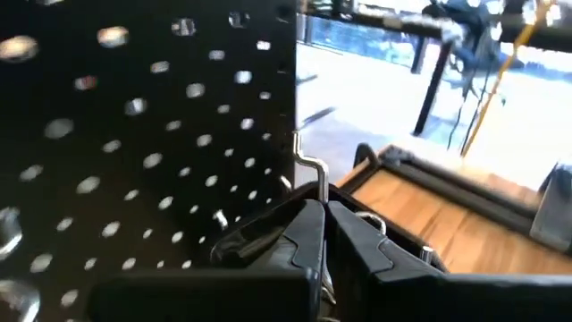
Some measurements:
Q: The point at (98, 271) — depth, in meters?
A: 0.127 meters
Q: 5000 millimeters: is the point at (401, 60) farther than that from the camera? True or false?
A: False
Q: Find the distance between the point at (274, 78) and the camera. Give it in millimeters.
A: 155 millimeters
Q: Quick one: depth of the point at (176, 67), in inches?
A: 4.5 inches
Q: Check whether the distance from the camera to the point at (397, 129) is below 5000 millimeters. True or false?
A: True
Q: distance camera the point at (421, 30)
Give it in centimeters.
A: 166.9 centimeters
